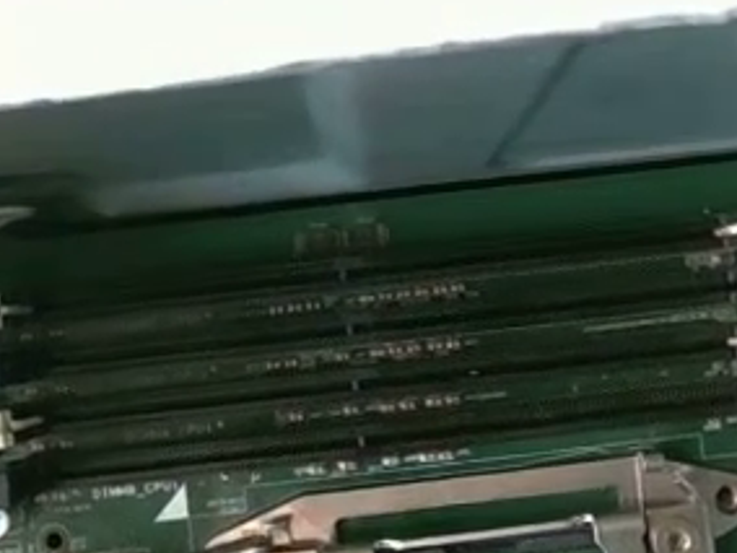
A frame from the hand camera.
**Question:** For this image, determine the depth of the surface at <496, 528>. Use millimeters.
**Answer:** About 187 mm

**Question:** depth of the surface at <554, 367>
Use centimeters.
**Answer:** About 18.8 cm

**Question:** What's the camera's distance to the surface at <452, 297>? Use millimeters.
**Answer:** About 189 mm

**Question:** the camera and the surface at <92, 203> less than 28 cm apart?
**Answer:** Yes

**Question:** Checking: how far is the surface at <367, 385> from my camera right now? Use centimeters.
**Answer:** About 18.8 cm

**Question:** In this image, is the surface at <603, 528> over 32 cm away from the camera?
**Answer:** No

